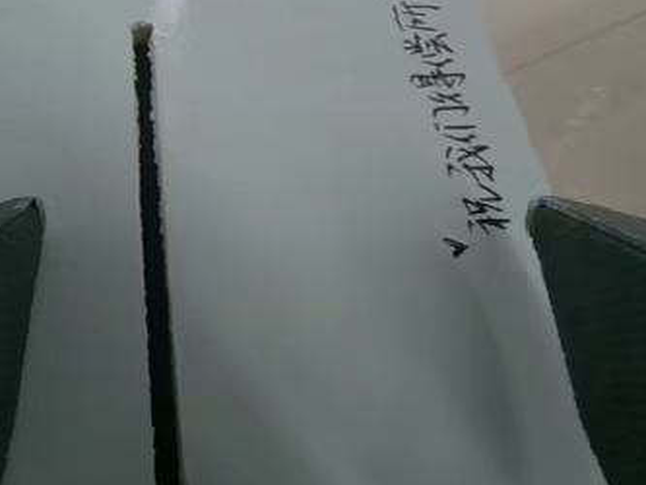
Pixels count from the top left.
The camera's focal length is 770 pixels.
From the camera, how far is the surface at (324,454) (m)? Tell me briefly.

I'd say 0.093 m.

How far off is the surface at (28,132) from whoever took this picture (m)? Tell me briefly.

It's 0.105 m away.

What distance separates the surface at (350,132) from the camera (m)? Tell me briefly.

Around 0.117 m.

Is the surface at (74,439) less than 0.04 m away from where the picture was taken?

No.

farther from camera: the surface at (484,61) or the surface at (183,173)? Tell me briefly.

My answer is the surface at (484,61).

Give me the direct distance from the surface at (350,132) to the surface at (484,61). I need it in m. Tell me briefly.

approx 0.030 m

